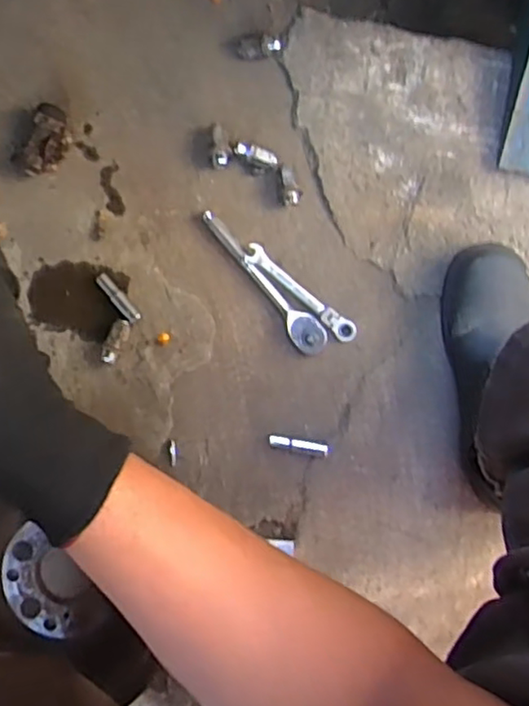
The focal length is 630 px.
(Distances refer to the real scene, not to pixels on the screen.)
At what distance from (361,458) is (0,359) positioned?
49.5cm

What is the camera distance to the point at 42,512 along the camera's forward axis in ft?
0.97

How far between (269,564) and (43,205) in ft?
1.75

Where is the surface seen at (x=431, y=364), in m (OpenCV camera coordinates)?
(0.190, 0.012, 0.714)

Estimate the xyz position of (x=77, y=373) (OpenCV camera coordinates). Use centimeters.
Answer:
(-21.0, 2.2, 73.0)

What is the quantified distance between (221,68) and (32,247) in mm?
298

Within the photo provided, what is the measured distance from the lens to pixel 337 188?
70.7cm

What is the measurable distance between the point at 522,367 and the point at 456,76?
40.2 centimetres

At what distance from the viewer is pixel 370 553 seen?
0.72 m

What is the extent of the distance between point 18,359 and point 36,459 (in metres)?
0.05

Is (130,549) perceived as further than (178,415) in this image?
No

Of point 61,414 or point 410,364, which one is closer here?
point 61,414

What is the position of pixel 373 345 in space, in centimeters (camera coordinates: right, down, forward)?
(12.5, -1.0, 71.9)

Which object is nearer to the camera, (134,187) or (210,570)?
(210,570)

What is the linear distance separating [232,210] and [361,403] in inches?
10.38

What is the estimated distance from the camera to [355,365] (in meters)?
0.72

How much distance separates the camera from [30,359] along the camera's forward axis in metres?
0.31

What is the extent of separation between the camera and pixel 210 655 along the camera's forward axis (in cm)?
32.0

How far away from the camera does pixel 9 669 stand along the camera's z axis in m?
0.56

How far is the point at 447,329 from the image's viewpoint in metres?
0.70

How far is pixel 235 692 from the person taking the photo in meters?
0.32
